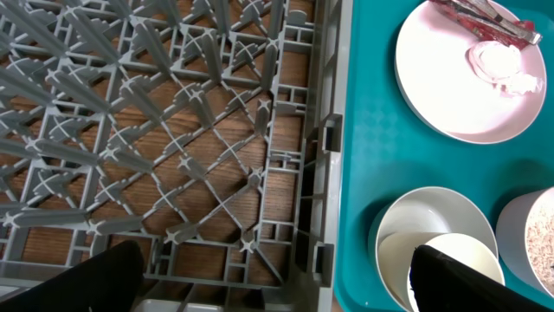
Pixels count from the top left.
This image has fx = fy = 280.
Query: Which is closer to your fingertips, the teal tray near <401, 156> or the white cup near <460, 246>?
Options: the teal tray | the white cup
Result: the white cup
Query: How far past the fingertips, in the pointing direction, is the dish rack near <100, 55>?
Options: 490 mm | 321 mm | 211 mm | 747 mm
Result: 211 mm
Query: What is the lateral distance, with direction, from the gripper tips to the dish rack near <100, 55>?
Options: 169 mm left | 169 mm right
Result: 169 mm left
Query: For the gripper to line up with the dish rack near <100, 55>, what vertical move in the gripper's frame is needed?
Options: 42 mm down | 42 mm up
Result: 42 mm up
